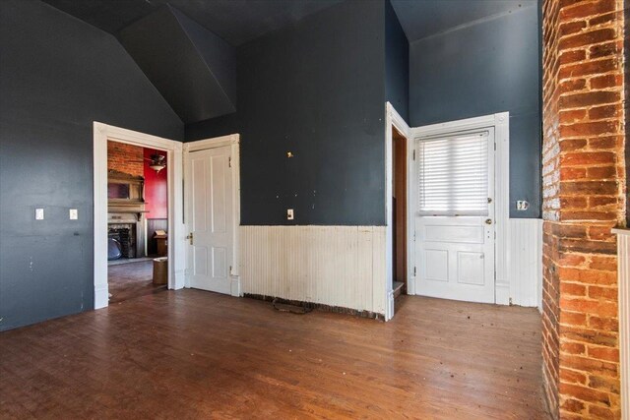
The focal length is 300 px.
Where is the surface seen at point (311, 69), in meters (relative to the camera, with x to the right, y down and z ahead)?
(-0.04, -1.74, 3.67)

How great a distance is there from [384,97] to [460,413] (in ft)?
9.24

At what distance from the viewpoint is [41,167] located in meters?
3.27

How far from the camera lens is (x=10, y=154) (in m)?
3.05

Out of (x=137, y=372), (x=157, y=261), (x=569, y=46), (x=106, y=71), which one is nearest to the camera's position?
(x=569, y=46)

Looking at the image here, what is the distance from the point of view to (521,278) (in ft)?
11.7

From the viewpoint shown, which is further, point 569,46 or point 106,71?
point 106,71

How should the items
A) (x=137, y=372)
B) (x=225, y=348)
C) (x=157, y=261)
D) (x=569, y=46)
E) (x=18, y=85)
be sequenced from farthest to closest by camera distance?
(x=157, y=261), (x=18, y=85), (x=225, y=348), (x=137, y=372), (x=569, y=46)

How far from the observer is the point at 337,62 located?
349 cm

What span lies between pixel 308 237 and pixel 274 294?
0.93 meters

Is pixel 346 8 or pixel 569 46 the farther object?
pixel 346 8

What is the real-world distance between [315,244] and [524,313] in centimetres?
246

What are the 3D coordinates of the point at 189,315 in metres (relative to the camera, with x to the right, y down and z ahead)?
(-1.44, 1.21, 3.41)

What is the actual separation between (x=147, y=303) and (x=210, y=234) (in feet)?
4.02

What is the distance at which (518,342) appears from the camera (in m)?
2.58

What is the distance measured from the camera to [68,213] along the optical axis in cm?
345

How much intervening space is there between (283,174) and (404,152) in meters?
1.74

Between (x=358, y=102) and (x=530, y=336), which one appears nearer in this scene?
(x=530, y=336)

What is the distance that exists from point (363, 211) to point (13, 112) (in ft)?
12.5

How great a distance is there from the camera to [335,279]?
3.46 meters

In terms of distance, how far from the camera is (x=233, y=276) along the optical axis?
4266 mm

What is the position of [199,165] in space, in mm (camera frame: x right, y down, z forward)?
(-1813, -694, 4660)

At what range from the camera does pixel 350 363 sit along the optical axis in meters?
2.25
